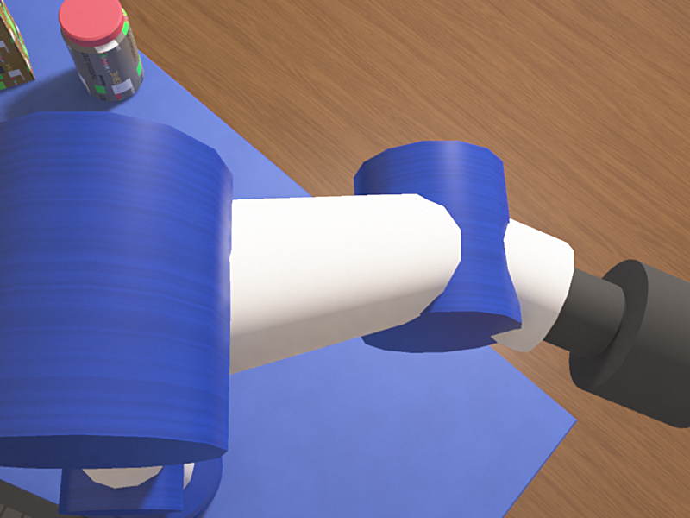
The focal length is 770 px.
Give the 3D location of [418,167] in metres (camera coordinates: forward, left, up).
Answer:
(0.419, -0.040, 0.049)

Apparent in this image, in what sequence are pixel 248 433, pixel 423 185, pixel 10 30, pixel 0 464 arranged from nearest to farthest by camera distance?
pixel 0 464, pixel 423 185, pixel 248 433, pixel 10 30

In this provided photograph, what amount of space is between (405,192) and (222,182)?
16.9 cm

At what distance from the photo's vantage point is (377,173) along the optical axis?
0.43m

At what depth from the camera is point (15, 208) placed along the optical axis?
8.90 inches

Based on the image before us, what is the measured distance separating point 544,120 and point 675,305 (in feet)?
4.62

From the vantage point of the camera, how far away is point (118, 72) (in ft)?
2.81

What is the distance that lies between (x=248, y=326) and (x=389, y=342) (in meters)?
0.18

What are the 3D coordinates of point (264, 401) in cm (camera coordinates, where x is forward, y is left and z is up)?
(79.5, 8.3, -14.7)

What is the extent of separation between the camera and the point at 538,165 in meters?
1.72

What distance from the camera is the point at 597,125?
1767 mm

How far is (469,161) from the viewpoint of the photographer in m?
0.42

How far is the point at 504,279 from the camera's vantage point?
16.11 inches

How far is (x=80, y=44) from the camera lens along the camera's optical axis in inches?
31.69

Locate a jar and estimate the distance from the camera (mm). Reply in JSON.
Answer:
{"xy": [102, 47], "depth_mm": 813}

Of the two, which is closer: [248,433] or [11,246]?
[11,246]

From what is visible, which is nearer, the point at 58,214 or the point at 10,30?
the point at 58,214

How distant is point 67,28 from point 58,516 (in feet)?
1.59
